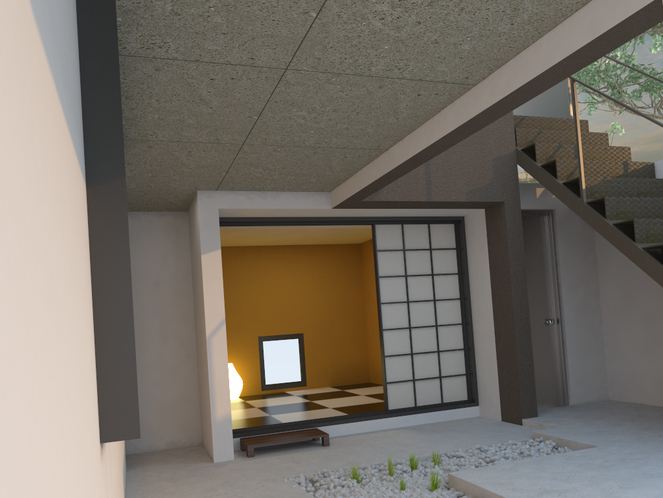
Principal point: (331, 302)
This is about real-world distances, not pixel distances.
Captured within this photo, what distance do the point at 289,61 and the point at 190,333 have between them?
11.0 ft

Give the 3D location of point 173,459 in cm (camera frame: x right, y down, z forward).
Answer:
(-132, 130, 478)

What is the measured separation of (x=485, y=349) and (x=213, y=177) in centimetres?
309

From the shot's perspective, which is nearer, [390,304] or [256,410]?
[390,304]

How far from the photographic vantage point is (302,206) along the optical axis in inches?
194

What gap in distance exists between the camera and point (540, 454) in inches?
164

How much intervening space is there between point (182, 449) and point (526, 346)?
10.7 feet

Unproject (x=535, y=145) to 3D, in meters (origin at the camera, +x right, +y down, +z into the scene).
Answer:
(1.82, -1.40, 5.10)

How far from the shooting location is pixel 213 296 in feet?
15.2

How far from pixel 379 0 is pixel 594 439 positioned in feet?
11.3

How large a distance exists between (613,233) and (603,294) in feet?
5.85

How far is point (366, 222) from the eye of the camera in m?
5.59

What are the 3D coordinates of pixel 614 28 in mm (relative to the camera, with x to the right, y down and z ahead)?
(1031, -1002, 2086)

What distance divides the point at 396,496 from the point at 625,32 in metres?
2.60

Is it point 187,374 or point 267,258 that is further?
point 267,258

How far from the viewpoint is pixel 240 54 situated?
93.9 inches

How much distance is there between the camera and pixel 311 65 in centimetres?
254

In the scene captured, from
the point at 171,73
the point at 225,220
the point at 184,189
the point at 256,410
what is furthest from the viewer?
the point at 256,410

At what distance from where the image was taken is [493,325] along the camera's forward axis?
18.0ft

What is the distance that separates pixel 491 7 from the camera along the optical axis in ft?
7.08

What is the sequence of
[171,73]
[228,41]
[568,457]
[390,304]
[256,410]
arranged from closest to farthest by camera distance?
[228,41]
[171,73]
[568,457]
[390,304]
[256,410]

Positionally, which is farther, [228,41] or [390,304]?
[390,304]

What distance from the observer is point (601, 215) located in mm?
4425
